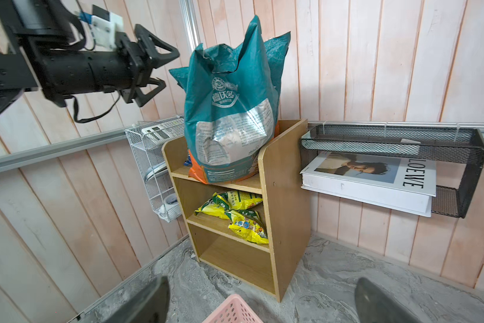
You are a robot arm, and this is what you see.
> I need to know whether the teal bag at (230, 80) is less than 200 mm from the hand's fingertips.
No.
